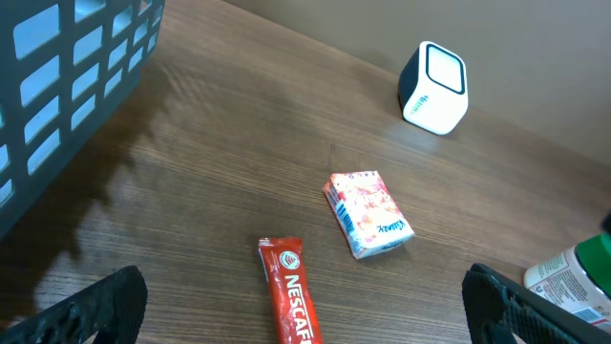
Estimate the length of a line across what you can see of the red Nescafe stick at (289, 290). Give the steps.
Physical size ≈ 2.4 cm
Edge pixels: (271, 295), (306, 287)
Apparent size = sqrt((306 - 271)^2 + (295 - 287)^2) = 36 px
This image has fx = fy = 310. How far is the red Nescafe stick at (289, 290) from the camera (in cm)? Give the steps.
Depth = focal length * physical size / apparent size = 310 * 2.4 / 36 = 20.7 cm
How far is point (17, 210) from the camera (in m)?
0.163
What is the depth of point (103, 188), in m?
0.212
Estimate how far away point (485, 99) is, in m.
0.639
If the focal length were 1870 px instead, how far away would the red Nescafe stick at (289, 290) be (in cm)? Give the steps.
Depth = focal length * physical size / apparent size = 1870 * 2.4 / 36 = 124.7 cm
